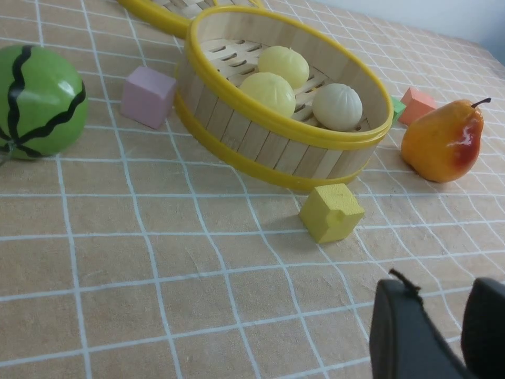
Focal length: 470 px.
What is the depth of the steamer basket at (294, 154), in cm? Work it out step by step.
Real size ≈ 19.5 cm
Edge pixels: (184, 55), (375, 147)
Size in pixels = √((375 − 184)² + (147 − 55)²) = 212 px
Distance from the camera = focal length × real size ÷ size in pixels = 470 × 19.5 ÷ 212 = 43.2 cm
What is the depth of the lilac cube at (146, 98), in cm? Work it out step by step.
Real size ≈ 4.7 cm
Edge pixels: (137, 121), (157, 71)
Size in pixels = √((157 − 137)² + (121 − 71)²) = 54 px
Distance from the camera = focal length × real size ÷ size in pixels = 470 × 4.7 ÷ 54 = 40.9 cm
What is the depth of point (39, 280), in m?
0.28
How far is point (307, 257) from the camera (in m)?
0.38
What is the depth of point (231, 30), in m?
0.53
